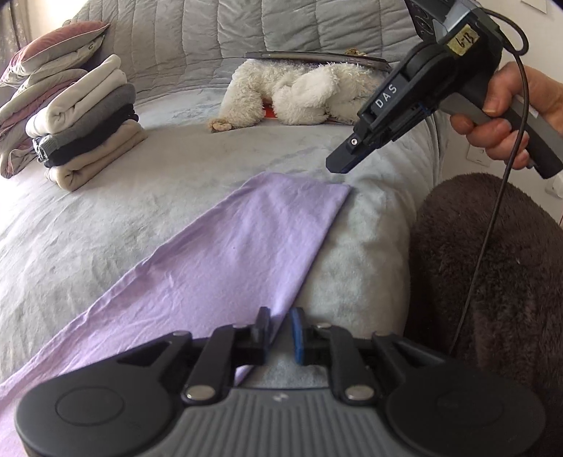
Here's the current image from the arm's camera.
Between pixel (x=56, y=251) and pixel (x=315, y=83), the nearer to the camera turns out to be pixel (x=56, y=251).
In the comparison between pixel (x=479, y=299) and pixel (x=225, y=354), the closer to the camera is pixel (x=225, y=354).
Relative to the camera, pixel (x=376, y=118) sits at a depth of 176 millimeters.
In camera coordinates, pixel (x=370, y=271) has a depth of 180 millimeters.
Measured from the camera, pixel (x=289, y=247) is 201 millimeters away.
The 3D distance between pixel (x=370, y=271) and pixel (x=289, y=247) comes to 62 millimeters.
